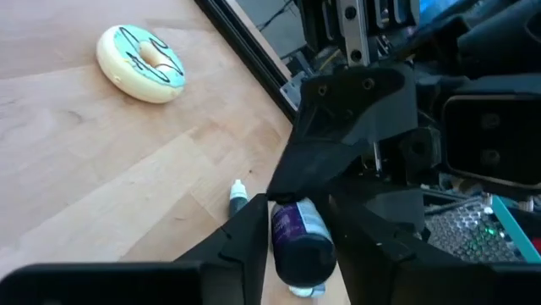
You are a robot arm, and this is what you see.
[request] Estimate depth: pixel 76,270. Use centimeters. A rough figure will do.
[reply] 4 cm
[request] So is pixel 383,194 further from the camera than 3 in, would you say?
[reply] Yes
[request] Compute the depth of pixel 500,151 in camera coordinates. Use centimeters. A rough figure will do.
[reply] 13 cm
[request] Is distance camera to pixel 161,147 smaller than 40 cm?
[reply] Yes
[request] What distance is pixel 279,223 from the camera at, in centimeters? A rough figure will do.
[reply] 9 cm
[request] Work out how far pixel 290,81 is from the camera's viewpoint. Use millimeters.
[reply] 527 mm
